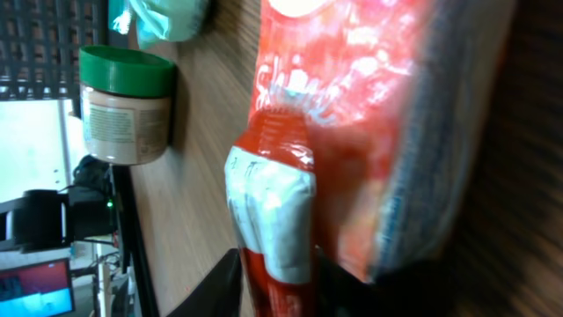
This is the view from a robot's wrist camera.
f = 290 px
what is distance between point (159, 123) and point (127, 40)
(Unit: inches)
12.3 inches.
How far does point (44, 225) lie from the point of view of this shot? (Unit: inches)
15.3 inches.
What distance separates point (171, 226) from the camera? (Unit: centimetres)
26.9 centimetres.
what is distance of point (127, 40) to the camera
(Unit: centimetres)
45.4 centimetres.
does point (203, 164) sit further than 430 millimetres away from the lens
No.
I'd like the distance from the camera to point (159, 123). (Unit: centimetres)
22.9 centimetres.
